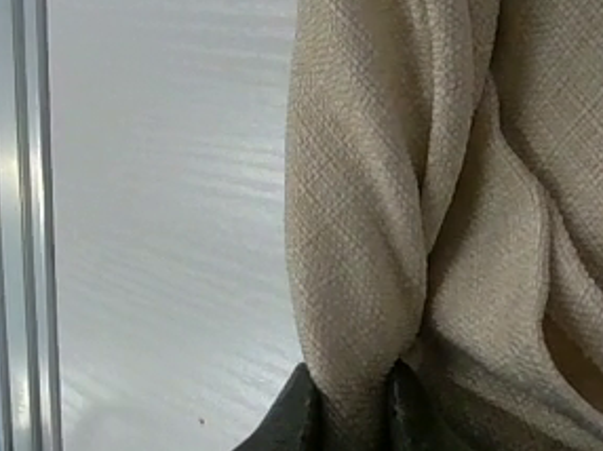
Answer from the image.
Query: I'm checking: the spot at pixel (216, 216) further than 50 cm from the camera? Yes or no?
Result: No
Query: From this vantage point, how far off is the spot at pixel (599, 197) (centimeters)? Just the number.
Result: 11.7
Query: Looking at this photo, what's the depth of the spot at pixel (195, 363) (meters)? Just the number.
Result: 0.217
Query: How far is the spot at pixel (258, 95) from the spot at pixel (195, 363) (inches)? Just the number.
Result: 2.9
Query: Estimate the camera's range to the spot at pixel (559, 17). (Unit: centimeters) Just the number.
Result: 12.3
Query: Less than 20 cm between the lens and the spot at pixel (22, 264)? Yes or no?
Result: No
